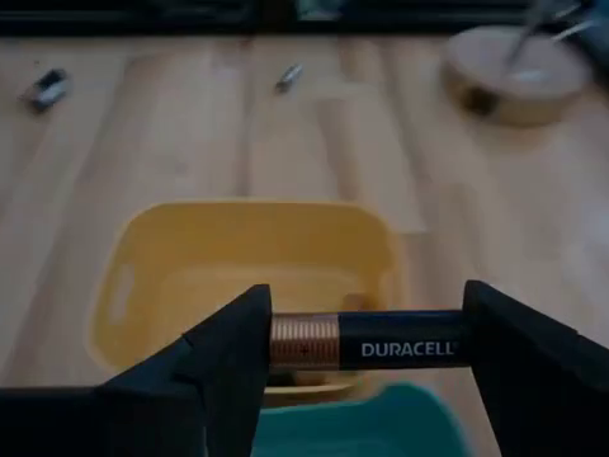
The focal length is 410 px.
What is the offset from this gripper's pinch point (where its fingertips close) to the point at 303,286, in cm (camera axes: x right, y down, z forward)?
(-1.5, 1.8, 16.3)

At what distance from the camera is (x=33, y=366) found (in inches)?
9.50

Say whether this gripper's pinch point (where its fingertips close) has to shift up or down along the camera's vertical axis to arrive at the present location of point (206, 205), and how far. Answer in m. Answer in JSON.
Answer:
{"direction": "up", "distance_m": 0.033}

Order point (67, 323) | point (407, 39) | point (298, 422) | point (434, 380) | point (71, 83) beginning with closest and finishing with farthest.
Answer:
point (298, 422), point (434, 380), point (67, 323), point (71, 83), point (407, 39)

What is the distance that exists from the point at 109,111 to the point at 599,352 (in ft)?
1.39

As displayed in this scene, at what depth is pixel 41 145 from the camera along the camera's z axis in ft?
1.19

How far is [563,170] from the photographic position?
13.91 inches

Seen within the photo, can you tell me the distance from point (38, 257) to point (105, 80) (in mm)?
220

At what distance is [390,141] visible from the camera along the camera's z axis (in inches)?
14.75

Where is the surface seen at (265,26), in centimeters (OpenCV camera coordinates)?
(-4.5, -23.8, 48.9)

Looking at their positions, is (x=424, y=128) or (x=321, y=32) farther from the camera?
(x=321, y=32)

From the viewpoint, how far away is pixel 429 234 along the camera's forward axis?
307mm

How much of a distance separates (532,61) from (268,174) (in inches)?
11.58

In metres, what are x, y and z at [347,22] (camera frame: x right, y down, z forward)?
(0.051, -0.245, 0.491)

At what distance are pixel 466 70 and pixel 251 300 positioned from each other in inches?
15.05

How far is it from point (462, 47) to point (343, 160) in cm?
19.4

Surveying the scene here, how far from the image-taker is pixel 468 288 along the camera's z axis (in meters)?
0.10

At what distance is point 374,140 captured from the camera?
0.37 m

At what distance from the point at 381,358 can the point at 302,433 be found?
131mm

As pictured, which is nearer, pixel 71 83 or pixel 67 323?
pixel 67 323

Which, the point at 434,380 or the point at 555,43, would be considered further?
the point at 555,43

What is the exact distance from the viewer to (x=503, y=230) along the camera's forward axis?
1.015 ft

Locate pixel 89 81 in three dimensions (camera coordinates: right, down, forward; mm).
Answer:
(-217, -148, 425)

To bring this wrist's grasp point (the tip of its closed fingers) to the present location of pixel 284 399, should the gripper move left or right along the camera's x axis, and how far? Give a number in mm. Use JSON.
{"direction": "left", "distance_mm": 24}

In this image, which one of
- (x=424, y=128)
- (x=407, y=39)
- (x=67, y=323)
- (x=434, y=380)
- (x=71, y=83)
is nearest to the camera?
(x=434, y=380)

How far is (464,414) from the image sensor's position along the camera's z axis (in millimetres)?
226

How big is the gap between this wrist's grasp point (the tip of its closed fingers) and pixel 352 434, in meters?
0.13
